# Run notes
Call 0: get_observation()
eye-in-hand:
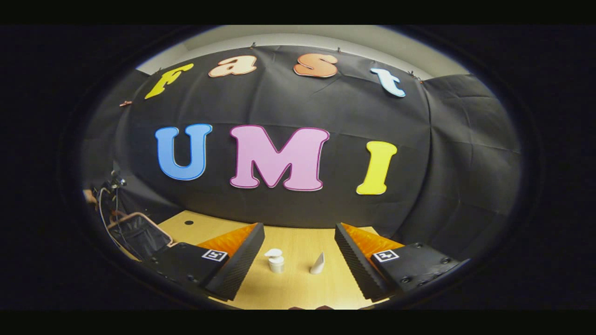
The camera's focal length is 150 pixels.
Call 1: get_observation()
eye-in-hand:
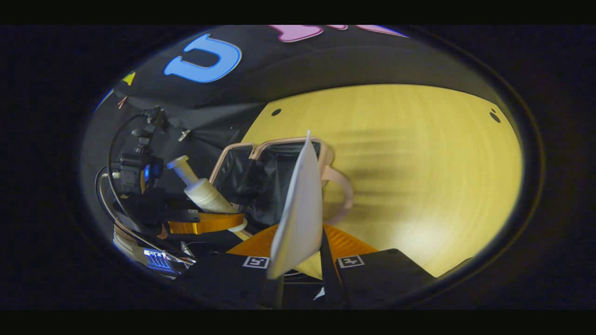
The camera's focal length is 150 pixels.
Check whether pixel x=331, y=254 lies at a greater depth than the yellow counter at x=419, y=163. Nope
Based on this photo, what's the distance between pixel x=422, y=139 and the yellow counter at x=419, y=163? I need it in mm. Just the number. 63
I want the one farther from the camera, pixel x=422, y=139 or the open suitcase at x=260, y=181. open suitcase at x=260, y=181
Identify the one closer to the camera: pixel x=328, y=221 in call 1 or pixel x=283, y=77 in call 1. pixel x=328, y=221 in call 1
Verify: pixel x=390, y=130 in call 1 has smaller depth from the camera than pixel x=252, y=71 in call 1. Yep
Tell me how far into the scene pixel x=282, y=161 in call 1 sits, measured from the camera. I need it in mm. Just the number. 401
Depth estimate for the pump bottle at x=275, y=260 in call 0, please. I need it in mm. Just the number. 368
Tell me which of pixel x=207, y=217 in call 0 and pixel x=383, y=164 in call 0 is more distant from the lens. pixel x=207, y=217 in call 0
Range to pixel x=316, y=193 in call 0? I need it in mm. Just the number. 614
